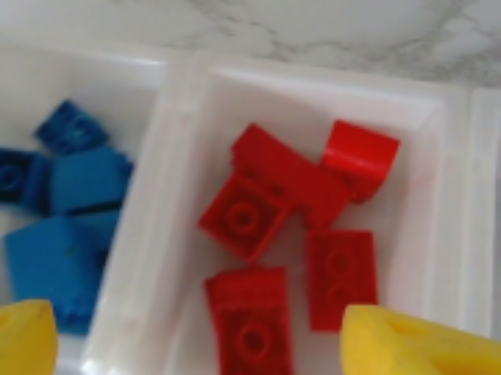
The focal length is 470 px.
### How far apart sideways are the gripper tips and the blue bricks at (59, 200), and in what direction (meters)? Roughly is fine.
Left by 0.08 m.

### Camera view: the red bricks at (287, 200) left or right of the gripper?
Right.

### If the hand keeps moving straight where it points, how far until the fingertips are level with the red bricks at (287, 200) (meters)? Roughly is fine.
Approx. 0.13 m.

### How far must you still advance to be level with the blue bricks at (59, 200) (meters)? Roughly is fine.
Approx. 0.15 m.

